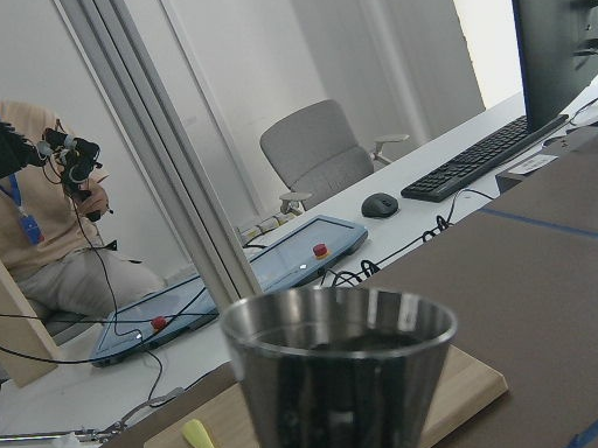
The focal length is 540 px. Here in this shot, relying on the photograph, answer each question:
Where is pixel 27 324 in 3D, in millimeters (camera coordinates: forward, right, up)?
(1196, -600, -223)

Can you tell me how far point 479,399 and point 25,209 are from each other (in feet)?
4.93

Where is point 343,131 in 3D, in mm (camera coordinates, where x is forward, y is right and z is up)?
(2420, 200, 415)

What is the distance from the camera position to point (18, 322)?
1188 mm

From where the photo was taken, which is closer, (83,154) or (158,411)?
(158,411)

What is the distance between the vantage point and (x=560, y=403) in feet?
1.54

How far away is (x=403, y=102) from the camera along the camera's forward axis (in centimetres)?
265.5

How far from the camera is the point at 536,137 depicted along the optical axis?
4.235 ft

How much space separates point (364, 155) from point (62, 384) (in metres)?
1.65

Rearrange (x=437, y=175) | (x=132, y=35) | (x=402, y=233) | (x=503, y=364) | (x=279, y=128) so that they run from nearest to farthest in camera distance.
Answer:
1. (x=503, y=364)
2. (x=132, y=35)
3. (x=402, y=233)
4. (x=437, y=175)
5. (x=279, y=128)

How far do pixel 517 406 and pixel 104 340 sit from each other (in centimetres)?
94.7

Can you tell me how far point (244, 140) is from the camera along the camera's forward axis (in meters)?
2.71

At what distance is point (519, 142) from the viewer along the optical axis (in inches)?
50.55

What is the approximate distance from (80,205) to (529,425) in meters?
1.20

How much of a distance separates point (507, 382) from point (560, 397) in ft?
0.16

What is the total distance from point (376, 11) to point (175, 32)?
93.5cm

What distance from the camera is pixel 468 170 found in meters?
1.25

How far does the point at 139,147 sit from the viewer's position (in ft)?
2.02

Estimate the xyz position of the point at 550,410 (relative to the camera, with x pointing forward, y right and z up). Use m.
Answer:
(0.467, 0.213, -0.158)

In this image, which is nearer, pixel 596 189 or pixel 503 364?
pixel 503 364

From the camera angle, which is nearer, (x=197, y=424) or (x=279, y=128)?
(x=197, y=424)

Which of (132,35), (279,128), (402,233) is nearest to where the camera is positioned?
(132,35)

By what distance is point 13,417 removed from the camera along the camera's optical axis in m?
1.10
